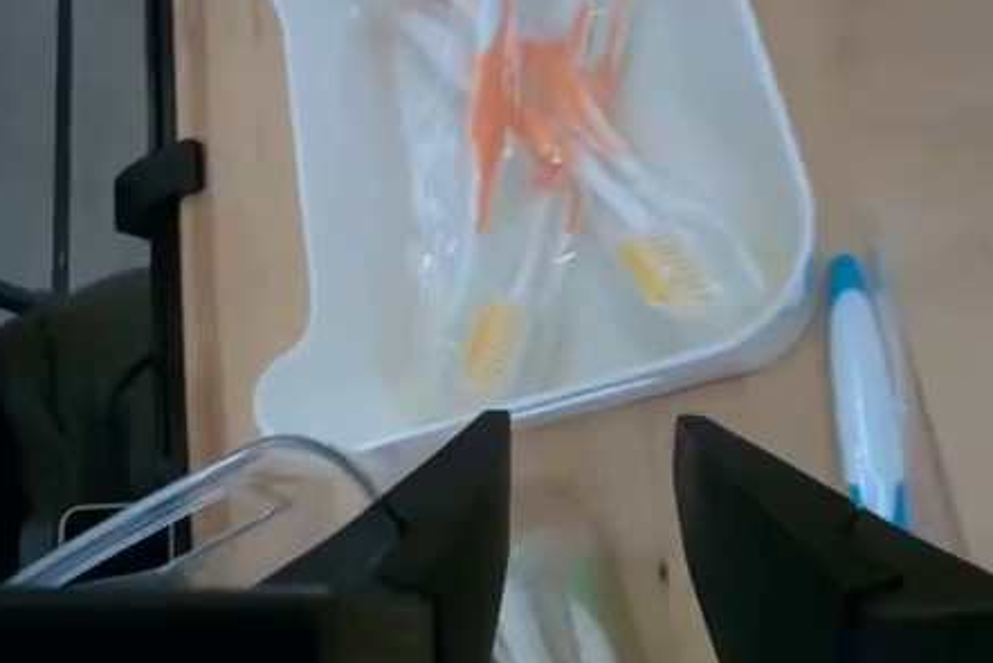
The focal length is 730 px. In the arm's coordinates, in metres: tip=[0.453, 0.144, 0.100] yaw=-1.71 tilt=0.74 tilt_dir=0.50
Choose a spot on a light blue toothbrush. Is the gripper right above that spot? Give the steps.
Light blue toothbrush: pixel (866, 396)
Spot straight below the gripper: (753, 460)
Offset right in the image ≈ 0.030 m
Offset up in the image ≈ 0.016 m
Image right, in the arm's axes = (cos(yaw), sin(yaw)) = (cos(-1.71), sin(-1.71)) = (-0.139, -0.990)
Image up, in the arm's axes = (-sin(yaw), cos(yaw)) = (0.990, -0.139)
Move = offset right × image right + offset up × image up = 0.030 × (-0.139, -0.990) + 0.016 × (0.990, -0.139) = (0.012, -0.032) m
Target = tip + move = (0.453, 0.144) + (0.012, -0.032) = (0.465, 0.112) m
Length of the move = √(0.012² + (-0.032)²) = 0.034 m
Lined up (within 0.02 m)? 0.034 ≥ 0.02, so no
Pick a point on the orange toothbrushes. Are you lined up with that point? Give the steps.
Orange toothbrushes: pixel (538, 102)
Spot straight below the gripper: (753, 460)
Offset right in the image ≈ -0.065 m
Offset up in the image ≈ 0.123 m
Image right, in the arm's axes = (cos(yaw), sin(yaw)) = (cos(-1.71), sin(-1.71)) = (-0.139, -0.990)
Image up, in the arm's axes = (-sin(yaw), cos(yaw)) = (0.990, -0.139)
Move = offset right × image right + offset up × image up = -0.065 × (-0.139, -0.990) + 0.123 × (0.990, -0.139) = (0.131, 0.047) m
Target = tip + move = (0.453, 0.144) + (0.131, 0.047) = (0.584, 0.191) m
Length of the move = √(0.131² + 0.047²) = 0.139 m
Lined up (within 0.02 m)? 0.139 ≥ 0.02, so no
